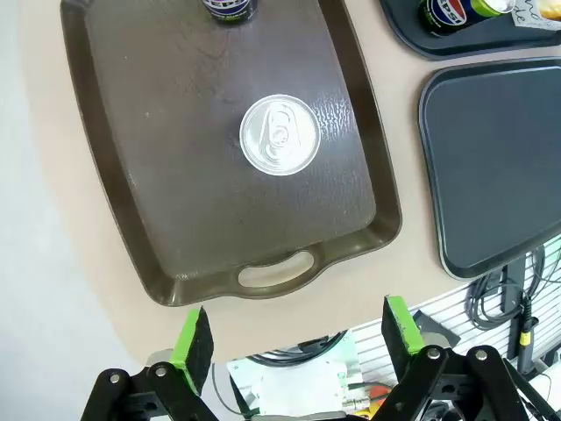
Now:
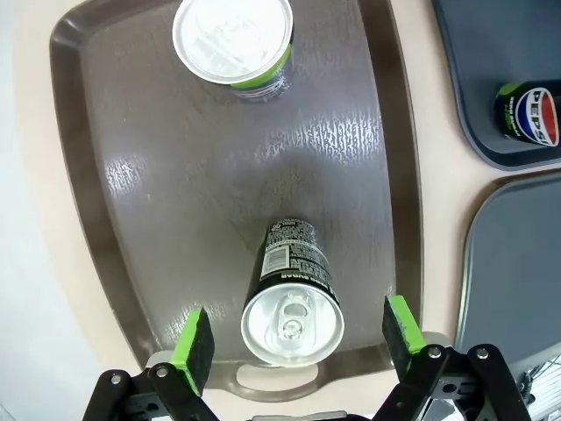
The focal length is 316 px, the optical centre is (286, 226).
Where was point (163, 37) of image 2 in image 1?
out of view
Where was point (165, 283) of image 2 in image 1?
[164, 193]
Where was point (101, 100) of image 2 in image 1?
[104, 46]
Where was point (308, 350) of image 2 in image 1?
[297, 155]
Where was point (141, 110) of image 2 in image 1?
[139, 47]
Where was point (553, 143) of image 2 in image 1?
[464, 19]
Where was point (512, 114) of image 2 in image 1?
[429, 10]
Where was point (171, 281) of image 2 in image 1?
[169, 190]
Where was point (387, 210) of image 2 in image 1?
[346, 98]
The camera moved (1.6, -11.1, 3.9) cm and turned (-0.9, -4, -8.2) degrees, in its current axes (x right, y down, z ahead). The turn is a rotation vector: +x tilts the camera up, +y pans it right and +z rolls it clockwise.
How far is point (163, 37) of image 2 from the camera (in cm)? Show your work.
In image 1: out of view, so can't triangulate
Depth: about 21.4 cm
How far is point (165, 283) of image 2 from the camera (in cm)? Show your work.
In image 1: (164, 193)
Lens distortion: too large to triangulate
Depth: about 28.5 cm
